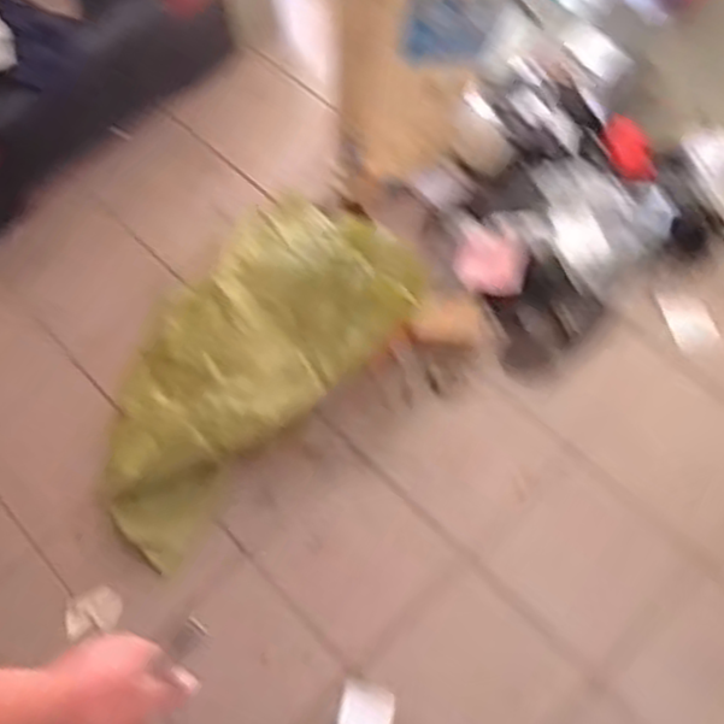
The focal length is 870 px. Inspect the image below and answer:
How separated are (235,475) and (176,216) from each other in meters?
0.653

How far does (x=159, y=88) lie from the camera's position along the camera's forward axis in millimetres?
2166

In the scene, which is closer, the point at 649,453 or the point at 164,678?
the point at 164,678

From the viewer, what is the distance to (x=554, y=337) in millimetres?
1839

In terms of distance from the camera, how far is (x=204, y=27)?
2.149 metres

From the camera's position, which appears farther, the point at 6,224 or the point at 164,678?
the point at 6,224

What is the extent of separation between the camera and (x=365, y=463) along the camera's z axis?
1.742 m

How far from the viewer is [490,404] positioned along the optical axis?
1733 millimetres

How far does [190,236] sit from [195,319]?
1.242 feet

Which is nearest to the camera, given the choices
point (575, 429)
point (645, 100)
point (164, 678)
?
point (164, 678)

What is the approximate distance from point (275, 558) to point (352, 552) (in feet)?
0.497

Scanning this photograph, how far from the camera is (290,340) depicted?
65.01 inches

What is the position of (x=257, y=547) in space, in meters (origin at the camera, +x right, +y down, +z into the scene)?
(-0.207, 0.363, 1.713)

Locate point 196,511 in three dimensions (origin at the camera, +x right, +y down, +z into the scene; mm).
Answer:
(-323, 291, 1694)

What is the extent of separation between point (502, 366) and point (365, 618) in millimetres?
582

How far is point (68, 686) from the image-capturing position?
621 mm

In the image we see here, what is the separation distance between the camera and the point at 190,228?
6.526ft

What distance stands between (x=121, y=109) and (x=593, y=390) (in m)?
1.265

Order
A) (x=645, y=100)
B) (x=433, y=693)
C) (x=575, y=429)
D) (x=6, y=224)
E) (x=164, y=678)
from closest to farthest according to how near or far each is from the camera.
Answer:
(x=164, y=678) → (x=433, y=693) → (x=575, y=429) → (x=6, y=224) → (x=645, y=100)

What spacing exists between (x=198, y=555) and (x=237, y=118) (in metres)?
1.099

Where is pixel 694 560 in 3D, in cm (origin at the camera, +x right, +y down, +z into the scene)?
(56.9, 34.1, 155.4)

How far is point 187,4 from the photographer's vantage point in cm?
211.5

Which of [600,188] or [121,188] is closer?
[600,188]
